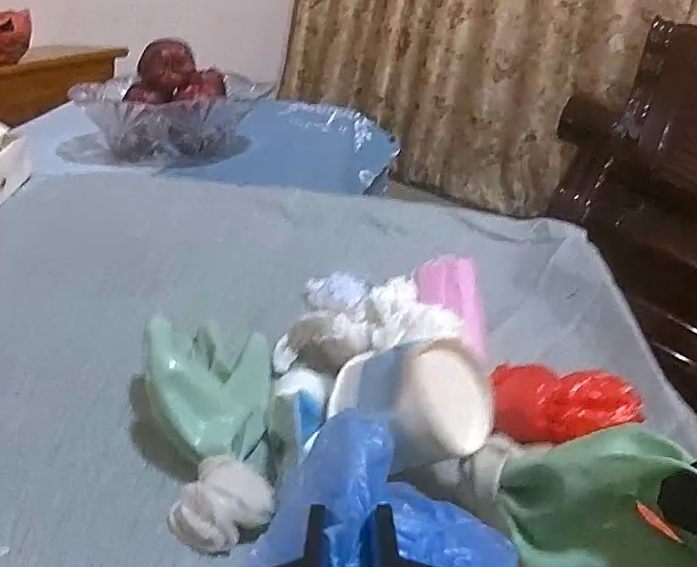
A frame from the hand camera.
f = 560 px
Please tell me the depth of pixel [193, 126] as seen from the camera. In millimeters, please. 648 mm
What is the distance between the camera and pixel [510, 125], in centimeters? 217.8 cm
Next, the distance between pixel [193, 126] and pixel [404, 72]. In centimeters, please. 187.9 cm
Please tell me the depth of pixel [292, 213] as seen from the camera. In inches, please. 20.2 in
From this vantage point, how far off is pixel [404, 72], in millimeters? 2326 mm
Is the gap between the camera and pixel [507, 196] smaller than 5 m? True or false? true
